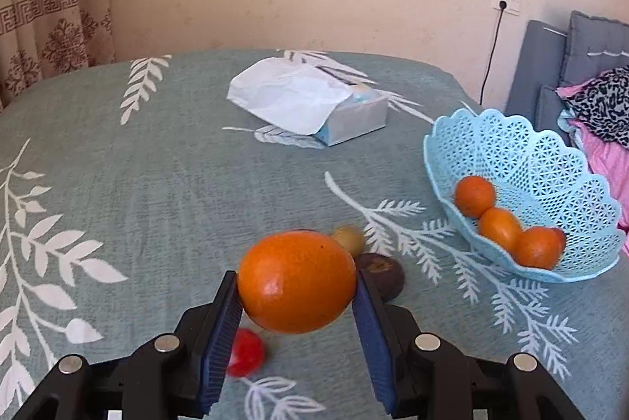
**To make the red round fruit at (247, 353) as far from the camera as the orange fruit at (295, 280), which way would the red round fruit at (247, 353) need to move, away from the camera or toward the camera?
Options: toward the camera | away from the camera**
toward the camera

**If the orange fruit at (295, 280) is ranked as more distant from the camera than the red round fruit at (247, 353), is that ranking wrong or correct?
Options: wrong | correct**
wrong

